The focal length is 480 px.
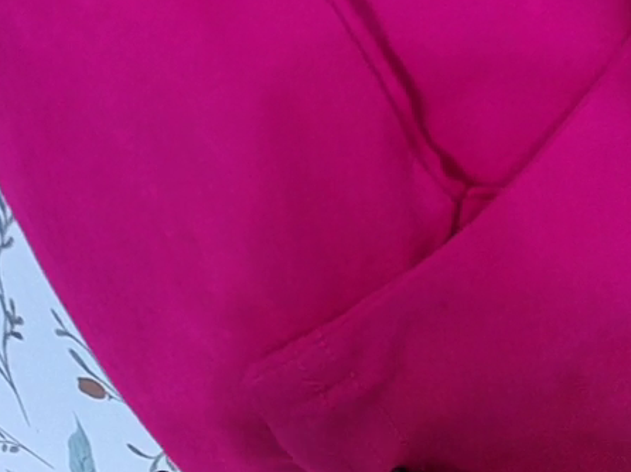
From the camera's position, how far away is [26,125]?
9.7 cm

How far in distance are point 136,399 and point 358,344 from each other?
6.1 centimetres

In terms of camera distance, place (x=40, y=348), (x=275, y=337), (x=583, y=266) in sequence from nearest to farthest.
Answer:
(x=583, y=266) → (x=275, y=337) → (x=40, y=348)

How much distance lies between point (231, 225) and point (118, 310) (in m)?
0.037

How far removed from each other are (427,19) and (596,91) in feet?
0.101

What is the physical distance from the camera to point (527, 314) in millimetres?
77

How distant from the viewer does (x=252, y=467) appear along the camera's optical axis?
10.7cm

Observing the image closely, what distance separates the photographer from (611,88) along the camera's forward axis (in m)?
0.066

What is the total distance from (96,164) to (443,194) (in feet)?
0.233

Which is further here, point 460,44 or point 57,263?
point 57,263

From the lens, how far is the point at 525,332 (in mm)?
78

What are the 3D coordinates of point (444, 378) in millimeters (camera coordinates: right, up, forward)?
(24, -26, 83)

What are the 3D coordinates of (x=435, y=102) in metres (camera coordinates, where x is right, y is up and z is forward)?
(0.021, 0.023, 0.079)

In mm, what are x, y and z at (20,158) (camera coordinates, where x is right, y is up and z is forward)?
(-71, 19, 100)

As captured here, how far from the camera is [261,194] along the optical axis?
0.290 feet

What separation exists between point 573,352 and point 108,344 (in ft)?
0.333

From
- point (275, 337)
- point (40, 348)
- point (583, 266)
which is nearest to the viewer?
point (583, 266)

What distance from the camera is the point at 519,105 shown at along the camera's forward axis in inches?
3.01

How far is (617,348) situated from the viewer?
0.241ft

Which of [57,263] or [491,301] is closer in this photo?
[491,301]

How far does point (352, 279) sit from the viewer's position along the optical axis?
89 millimetres

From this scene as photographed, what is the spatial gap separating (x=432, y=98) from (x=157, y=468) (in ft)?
0.405

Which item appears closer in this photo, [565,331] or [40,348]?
[565,331]
